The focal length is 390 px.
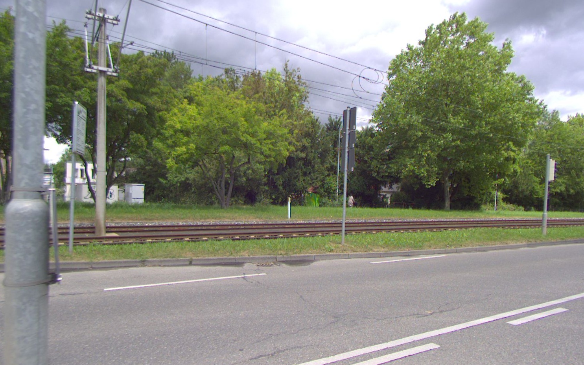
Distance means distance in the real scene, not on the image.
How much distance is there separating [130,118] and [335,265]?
1545cm

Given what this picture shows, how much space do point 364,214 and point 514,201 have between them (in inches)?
2077

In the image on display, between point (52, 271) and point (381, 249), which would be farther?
point (381, 249)

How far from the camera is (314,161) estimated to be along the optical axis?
121 ft

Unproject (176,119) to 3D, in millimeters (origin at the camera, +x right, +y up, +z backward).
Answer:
(-6355, 3291, -21071)

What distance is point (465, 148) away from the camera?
3514 centimetres

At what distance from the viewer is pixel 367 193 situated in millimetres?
45113

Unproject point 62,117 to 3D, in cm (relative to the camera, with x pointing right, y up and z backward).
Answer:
(-1047, 286, -1728)

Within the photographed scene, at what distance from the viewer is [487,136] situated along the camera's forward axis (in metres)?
37.0

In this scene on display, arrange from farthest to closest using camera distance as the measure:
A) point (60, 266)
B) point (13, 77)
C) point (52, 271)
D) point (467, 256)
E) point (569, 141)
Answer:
point (569, 141)
point (467, 256)
point (60, 266)
point (52, 271)
point (13, 77)

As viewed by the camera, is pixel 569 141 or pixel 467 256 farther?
pixel 569 141

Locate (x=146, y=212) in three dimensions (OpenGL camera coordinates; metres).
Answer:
(-7.00, -1.38, -18.19)

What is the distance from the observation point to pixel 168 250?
27.8 ft

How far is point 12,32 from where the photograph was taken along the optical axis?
1440mm

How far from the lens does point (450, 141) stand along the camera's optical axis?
110 feet

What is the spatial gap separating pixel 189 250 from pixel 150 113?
1408 cm

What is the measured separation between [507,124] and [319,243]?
2878cm

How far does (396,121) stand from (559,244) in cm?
2702

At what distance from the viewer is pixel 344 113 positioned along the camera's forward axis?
11.1m

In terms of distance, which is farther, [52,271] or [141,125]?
[141,125]

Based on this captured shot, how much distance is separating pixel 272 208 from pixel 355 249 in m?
14.6

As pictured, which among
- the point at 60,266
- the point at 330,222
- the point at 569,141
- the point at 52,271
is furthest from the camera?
the point at 569,141

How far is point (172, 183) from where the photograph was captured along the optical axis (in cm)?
3885
